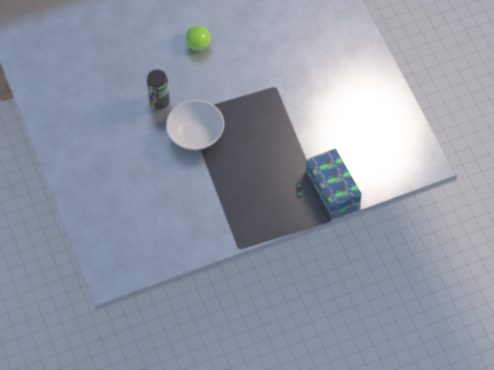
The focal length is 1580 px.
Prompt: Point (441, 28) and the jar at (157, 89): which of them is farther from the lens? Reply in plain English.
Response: My answer is point (441, 28).

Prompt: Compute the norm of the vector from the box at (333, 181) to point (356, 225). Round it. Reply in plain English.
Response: Straight line: 0.8 meters.

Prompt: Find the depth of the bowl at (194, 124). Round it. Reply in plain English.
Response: 4.9 meters, roughly.

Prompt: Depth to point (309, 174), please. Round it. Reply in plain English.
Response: Around 4.8 meters.

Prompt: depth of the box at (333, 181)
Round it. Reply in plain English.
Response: Roughly 4.7 meters from the viewpoint.

